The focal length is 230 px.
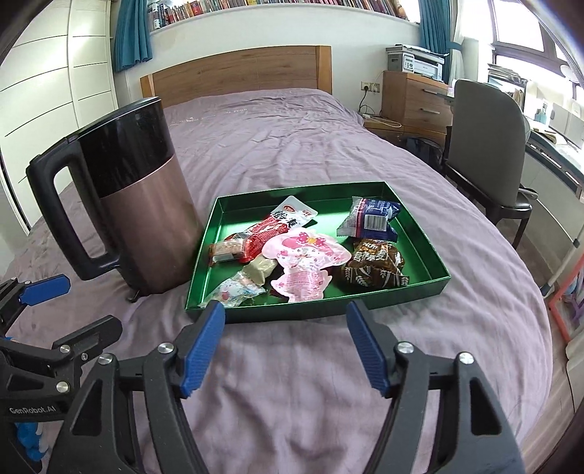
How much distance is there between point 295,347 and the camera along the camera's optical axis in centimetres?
20.0

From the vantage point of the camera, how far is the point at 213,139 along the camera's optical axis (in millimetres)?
704

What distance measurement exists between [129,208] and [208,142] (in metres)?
0.576

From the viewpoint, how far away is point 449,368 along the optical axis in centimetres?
5.9

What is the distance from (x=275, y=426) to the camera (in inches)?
5.49

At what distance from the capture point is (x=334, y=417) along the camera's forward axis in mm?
143

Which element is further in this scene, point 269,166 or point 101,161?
point 269,166

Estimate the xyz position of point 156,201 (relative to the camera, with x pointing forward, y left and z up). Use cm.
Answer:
(21.4, 14.1, 4.7)

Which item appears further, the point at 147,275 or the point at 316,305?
the point at 147,275

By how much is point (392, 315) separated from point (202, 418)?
214 millimetres

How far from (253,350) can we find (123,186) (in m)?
0.209

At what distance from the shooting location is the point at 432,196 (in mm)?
359

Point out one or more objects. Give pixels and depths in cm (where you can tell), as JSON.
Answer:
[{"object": "red packet", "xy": [280, 224], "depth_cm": 33.4}, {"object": "tall copper-and-black kettle", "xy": [142, 204], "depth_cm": 20.2}, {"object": "brown bag", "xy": [376, 264], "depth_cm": 22.7}, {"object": "green tray", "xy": [419, 233], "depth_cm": 26.8}, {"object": "wooden headboard", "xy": [237, 73], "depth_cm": 131.8}, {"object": "grey chair", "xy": [485, 153]}]

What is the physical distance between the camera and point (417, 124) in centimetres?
127.0

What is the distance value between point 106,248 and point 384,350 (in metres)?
0.295

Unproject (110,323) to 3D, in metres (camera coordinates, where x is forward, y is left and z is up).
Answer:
(0.105, 0.111, -0.051)

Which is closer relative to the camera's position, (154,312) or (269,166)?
(154,312)

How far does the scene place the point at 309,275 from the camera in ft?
0.823
